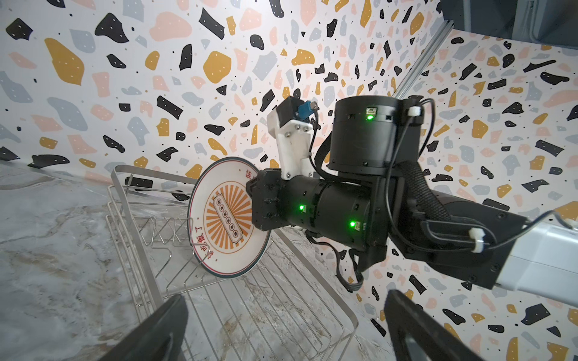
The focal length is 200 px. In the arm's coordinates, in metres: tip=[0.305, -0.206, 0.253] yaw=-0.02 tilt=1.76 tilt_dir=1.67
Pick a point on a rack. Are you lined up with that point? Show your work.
Rack: at (274, 313)
Going straight down, the gripper lands: below the picture
Gap right in the picture: about 0.130 m
Gap up in the picture: about 0.276 m
Picture right, in the arm's axes = (cos(yaw), sin(yaw)) = (cos(-0.02), sin(-0.02)) = (1.000, -0.020)
Picture up, in the arm's axes = (-sin(yaw), cos(yaw)) = (0.020, 1.000)
Move = gap right * picture right + gap up * picture up = 0.130 * (1.000, -0.020) + 0.276 * (0.020, 1.000) = (0.136, 0.273) m
Target = tip + move = (0.305, -0.206) + (0.136, 0.273) = (0.441, 0.067) m
Distance to move = sqrt(0.136^2 + 0.273^2) = 0.305 m
Lined up (within 0.02 m)? 0.305 >= 0.02, so no
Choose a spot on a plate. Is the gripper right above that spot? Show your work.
Plate: at (219, 224)
Going straight down, the gripper lands: below the picture
Gap right in the picture: about -0.055 m
Gap up in the picture: about 0.244 m
Picture right, in the arm's axes = (cos(yaw), sin(yaw)) = (cos(-0.02), sin(-0.02)) = (1.000, -0.020)
Picture up, in the arm's axes = (-sin(yaw), cos(yaw)) = (0.020, 1.000)
Move = gap right * picture right + gap up * picture up = -0.055 * (1.000, -0.020) + 0.244 * (0.020, 1.000) = (-0.050, 0.245) m
Target = tip + move = (0.305, -0.206) + (-0.050, 0.245) = (0.255, 0.039) m
Distance to move = sqrt((-0.050)^2 + 0.245^2) = 0.250 m
Lined up (within 0.02 m)? 0.250 >= 0.02, so no
